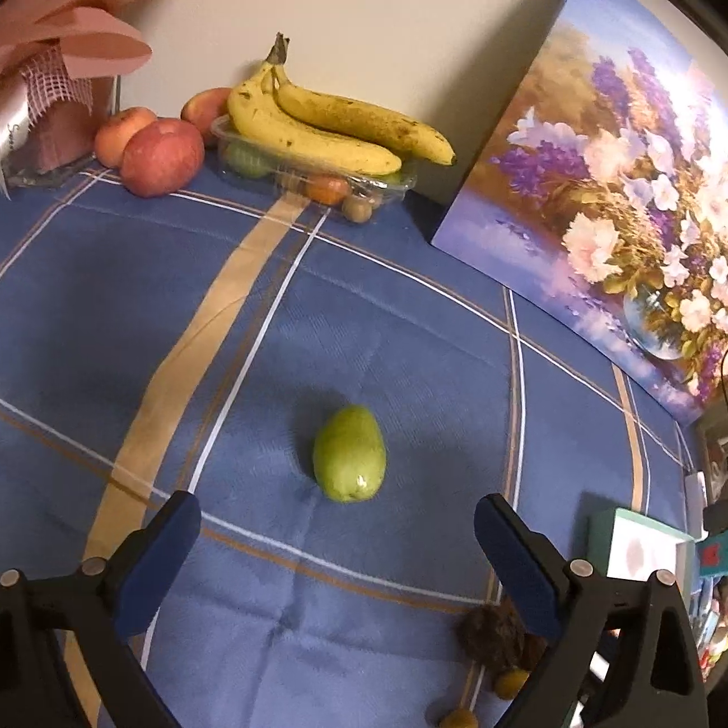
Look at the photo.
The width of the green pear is 1.5 in.
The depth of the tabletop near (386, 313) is 9.6 in.
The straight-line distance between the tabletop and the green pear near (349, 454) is 4.9 in.
